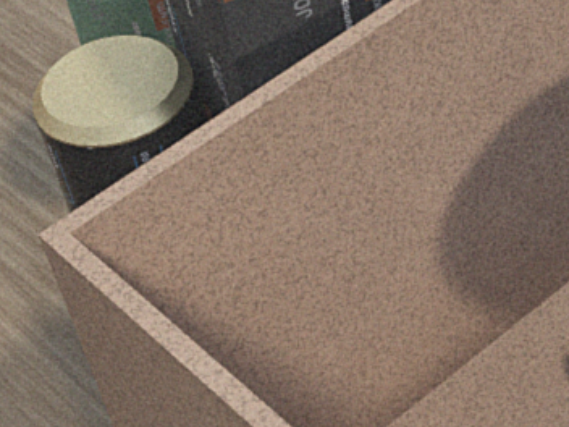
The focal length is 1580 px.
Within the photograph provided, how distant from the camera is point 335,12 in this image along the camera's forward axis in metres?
0.478

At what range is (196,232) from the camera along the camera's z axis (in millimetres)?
445

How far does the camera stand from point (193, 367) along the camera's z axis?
0.374 m

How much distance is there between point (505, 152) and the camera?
0.525 m

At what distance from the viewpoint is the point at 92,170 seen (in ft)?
1.662

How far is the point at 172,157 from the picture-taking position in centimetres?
42.8

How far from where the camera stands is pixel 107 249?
425mm
